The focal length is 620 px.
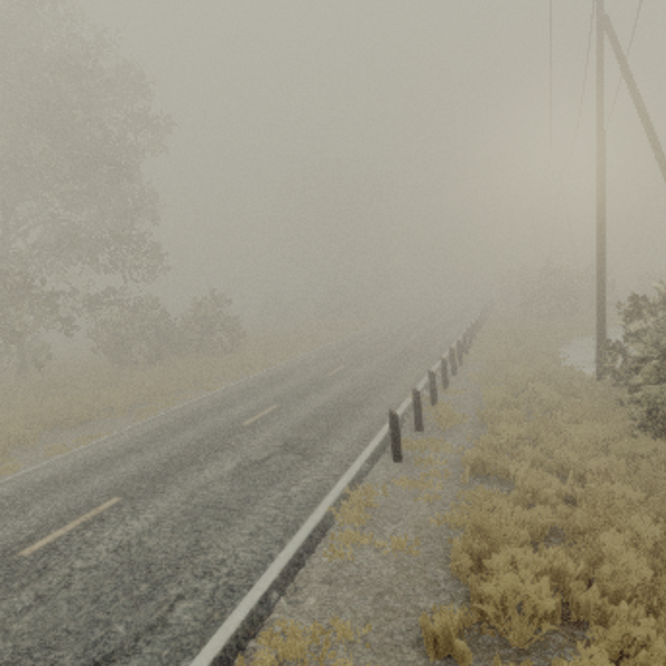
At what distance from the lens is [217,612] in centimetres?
707

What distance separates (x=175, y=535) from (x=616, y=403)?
1129 cm

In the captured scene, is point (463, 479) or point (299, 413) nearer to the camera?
point (463, 479)

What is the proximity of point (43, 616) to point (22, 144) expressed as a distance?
23185 mm

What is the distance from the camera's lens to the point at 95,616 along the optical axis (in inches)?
277

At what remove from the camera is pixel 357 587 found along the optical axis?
776 centimetres

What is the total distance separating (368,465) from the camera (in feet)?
40.3

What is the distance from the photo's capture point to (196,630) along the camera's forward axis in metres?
6.74

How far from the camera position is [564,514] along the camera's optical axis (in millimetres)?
9249

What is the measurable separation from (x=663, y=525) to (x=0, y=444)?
1465cm

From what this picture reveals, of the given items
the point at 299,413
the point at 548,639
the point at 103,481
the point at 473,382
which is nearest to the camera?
the point at 548,639

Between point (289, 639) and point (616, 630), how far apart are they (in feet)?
10.3

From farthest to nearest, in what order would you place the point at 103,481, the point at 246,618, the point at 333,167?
the point at 333,167 → the point at 103,481 → the point at 246,618

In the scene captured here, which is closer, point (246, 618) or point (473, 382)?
point (246, 618)

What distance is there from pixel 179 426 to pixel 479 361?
43.2 feet

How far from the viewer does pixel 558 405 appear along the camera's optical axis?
1574 centimetres

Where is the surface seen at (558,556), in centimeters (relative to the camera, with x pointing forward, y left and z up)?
(758, -267, -264)

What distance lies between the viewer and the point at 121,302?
29.4 meters

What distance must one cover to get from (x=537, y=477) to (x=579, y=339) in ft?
75.3

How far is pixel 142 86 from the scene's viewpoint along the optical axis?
29.5 meters

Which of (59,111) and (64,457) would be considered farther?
(59,111)

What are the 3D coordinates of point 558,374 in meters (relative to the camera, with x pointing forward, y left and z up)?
(19.47, -6.99, -1.25)
